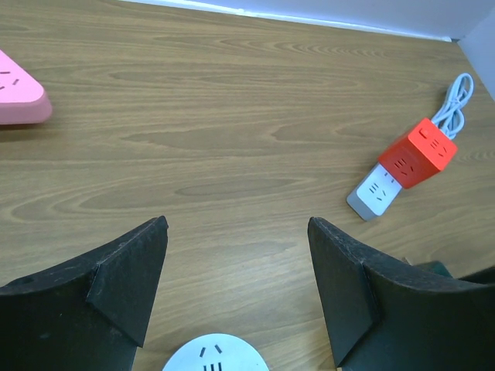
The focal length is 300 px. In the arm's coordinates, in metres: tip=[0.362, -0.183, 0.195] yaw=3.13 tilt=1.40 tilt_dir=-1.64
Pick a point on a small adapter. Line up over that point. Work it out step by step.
Small adapter: at (373, 195)
Going straight down, the gripper lands at: (190, 288)
Error right in the image ≈ 0.222 m
Error up in the image ≈ 0.123 m
Image right, in the arm's axes = (cos(yaw), sin(yaw)) = (cos(3.13), sin(3.13)) = (-1.000, 0.012)
Image up, in the arm's axes = (-sin(yaw), cos(yaw)) = (-0.012, -1.000)
Move = error right * image right + error up * image up = 0.222 * (-1.000, 0.012) + 0.123 * (-0.012, -1.000) = (-0.223, -0.120) m
Goal = tip + move = (0.362, -0.183) + (-0.223, -0.120) = (0.139, -0.303) m
Length of the move = sqrt((-0.223)^2 + (-0.120)^2) = 0.253 m
Lined up before the move (within 0.02 m)? 0.253 >= 0.02, so no
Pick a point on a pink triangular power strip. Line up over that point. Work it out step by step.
Pink triangular power strip: at (25, 102)
Going straight down, the gripper lands at: (190, 288)
Error right in the image ≈ -0.170 m
Error up in the image ≈ 0.142 m
Image right, in the arm's axes = (cos(yaw), sin(yaw)) = (cos(3.13), sin(3.13)) = (-1.000, 0.012)
Image up, in the arm's axes = (-sin(yaw), cos(yaw)) = (-0.012, -1.000)
Move = error right * image right + error up * image up = -0.170 * (-1.000, 0.012) + 0.142 * (-0.012, -1.000) = (0.168, -0.144) m
Goal = tip + move = (0.362, -0.183) + (0.168, -0.144) = (0.530, -0.327) m
Length of the move = sqrt(0.168^2 + (-0.144)^2) = 0.221 m
Lined up before the move (within 0.02 m)? 0.221 >= 0.02, so no
